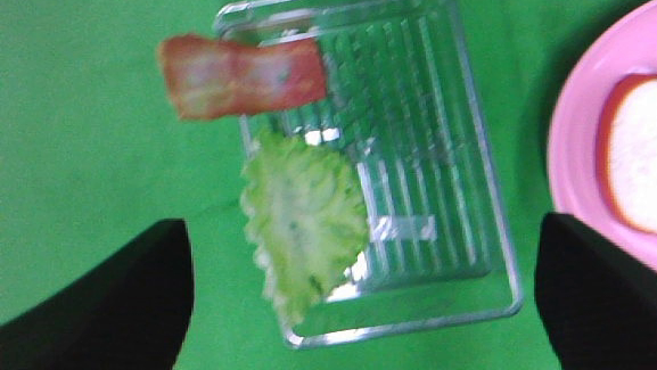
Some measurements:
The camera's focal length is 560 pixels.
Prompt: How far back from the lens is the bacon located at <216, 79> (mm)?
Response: 290 mm

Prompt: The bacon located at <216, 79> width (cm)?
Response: 4.2 cm

